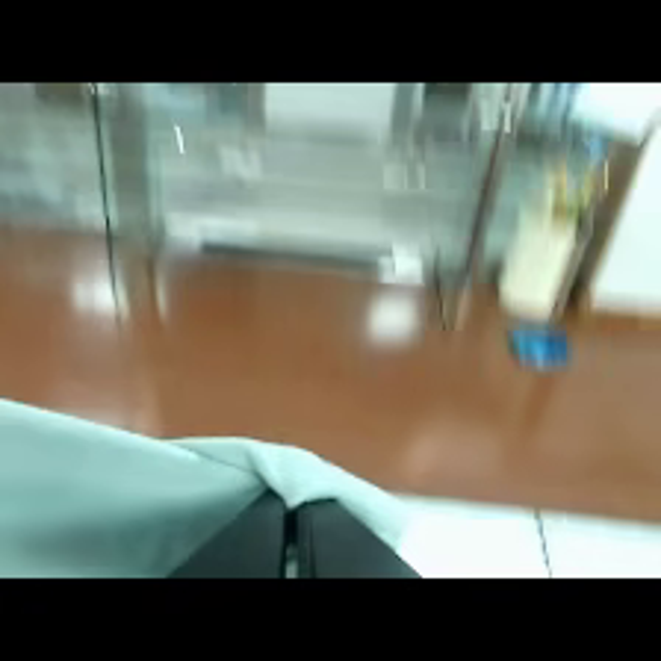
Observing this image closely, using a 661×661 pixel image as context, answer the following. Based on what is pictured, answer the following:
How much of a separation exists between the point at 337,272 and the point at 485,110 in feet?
1.214

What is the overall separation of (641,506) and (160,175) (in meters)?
0.880

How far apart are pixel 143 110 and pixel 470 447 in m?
0.728

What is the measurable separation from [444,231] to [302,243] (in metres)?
0.247

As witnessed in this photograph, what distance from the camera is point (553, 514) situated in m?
0.807

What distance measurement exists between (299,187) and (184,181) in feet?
0.646

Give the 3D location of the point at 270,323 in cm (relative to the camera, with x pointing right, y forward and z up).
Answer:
(-2.8, 109.9, 7.2)

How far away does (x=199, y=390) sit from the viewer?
95.5 cm

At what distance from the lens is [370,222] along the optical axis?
3.829ft

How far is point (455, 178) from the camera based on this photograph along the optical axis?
1089 mm

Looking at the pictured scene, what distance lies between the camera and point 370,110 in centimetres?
105.2

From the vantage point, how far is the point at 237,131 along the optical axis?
1.096 metres

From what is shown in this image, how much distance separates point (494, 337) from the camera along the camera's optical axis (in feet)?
3.610

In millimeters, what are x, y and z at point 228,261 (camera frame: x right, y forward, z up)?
(-108, 1258, 198)

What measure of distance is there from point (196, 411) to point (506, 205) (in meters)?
0.598

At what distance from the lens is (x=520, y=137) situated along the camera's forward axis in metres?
1.013

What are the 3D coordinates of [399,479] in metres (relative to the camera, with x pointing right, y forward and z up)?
(0.140, 0.841, -0.140)

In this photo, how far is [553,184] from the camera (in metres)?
1.053
